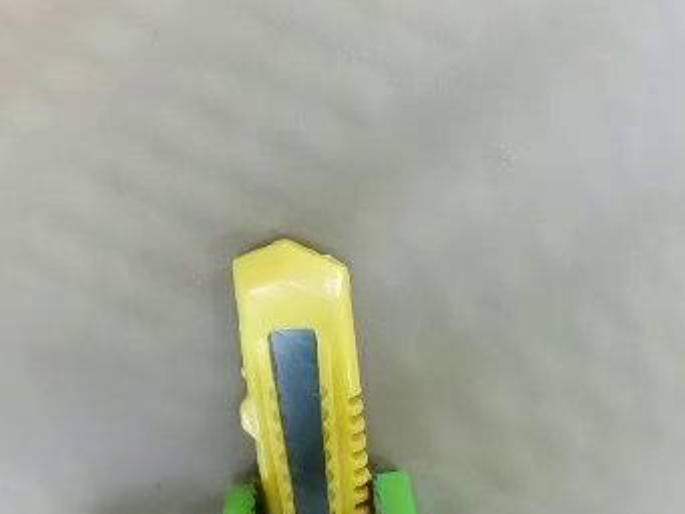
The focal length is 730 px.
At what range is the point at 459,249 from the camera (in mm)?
147

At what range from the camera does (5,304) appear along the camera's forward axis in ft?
0.480

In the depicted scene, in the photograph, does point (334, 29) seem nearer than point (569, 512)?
Yes

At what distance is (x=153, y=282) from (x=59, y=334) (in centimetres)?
2.5

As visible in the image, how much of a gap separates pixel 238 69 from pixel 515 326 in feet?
0.255

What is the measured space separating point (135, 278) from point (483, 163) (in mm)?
75

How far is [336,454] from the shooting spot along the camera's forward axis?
0.134m

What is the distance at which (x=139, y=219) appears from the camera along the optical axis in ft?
0.473

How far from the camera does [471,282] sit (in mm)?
149

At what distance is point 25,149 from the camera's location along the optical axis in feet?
0.462

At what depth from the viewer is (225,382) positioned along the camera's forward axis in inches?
5.94

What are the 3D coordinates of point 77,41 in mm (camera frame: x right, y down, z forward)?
(-53, -45, 137)

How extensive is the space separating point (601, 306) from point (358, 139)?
0.063 metres

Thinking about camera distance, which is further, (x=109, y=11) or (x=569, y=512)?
(x=569, y=512)

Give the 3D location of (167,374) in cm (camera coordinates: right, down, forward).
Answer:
(-3.7, 2.5, 15.0)

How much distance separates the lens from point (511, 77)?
14.1cm

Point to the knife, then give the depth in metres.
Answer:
(300, 410), 0.133 metres
